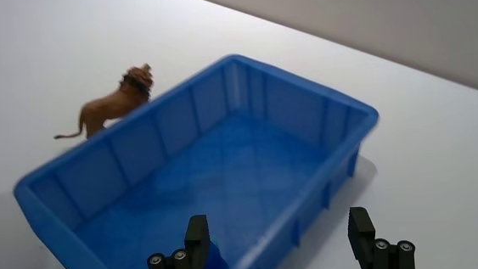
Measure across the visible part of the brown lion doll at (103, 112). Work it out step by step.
True size ≈ 10.7 cm
Edges: (73, 137), (151, 75)
Apparent size = √((151 - 73)² + (137 - 75)²) = 100 px
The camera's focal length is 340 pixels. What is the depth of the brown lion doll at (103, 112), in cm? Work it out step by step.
Depth = focal length · true size / apparent size = 340 · 10.7 / 100 = 36.4 cm
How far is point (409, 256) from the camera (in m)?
0.14
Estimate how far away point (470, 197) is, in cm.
31.4
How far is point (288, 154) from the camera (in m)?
0.35
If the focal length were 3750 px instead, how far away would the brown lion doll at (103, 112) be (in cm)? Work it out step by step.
Depth = focal length · true size / apparent size = 3750 · 10.7 / 100 = 401.2 cm
